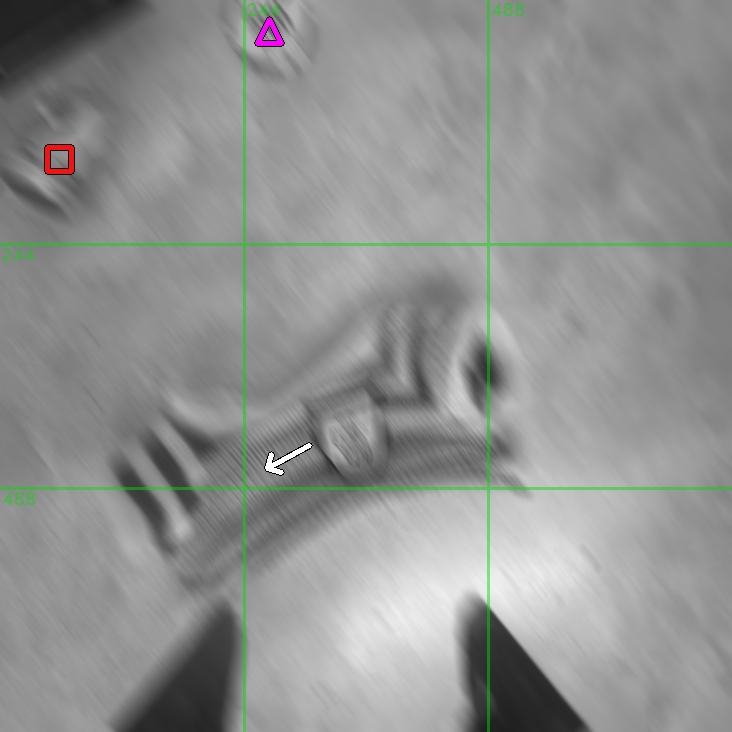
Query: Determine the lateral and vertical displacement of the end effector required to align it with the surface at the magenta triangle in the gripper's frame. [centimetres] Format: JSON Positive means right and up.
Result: {"right_cm": -3.4, "up_cm": 14.3}
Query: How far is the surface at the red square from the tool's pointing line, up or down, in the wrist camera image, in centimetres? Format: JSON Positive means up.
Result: {"up_cm": 9.2}
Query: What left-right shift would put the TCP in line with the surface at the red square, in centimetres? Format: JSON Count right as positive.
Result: {"right_cm": -12.2}
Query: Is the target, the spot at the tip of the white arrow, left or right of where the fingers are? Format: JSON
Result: {"value": "left"}
